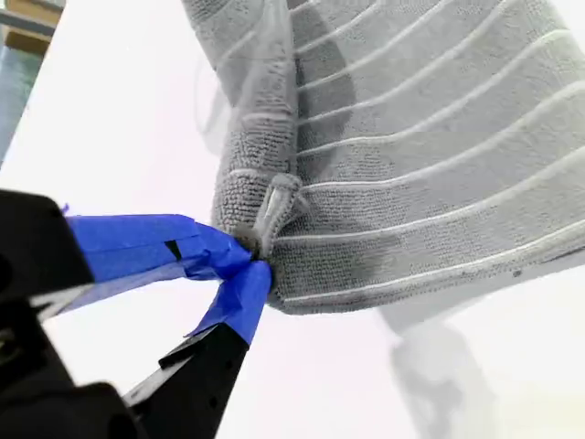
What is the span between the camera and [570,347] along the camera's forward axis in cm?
16.9

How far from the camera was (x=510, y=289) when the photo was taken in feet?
0.605

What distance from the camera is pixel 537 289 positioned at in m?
0.178

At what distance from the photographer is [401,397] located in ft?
0.693

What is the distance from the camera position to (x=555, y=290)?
17.3 cm

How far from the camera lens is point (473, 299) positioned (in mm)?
194

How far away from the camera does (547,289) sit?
17.5 centimetres

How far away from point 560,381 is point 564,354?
1.1cm

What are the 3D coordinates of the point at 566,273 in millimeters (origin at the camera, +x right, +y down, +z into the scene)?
(112, 22, 172)

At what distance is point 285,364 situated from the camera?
25.9 centimetres

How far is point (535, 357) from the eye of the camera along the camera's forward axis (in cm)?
17.6

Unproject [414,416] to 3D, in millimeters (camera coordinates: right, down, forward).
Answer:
(58, 97, 205)

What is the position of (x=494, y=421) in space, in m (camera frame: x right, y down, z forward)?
(0.087, 0.089, 0.182)
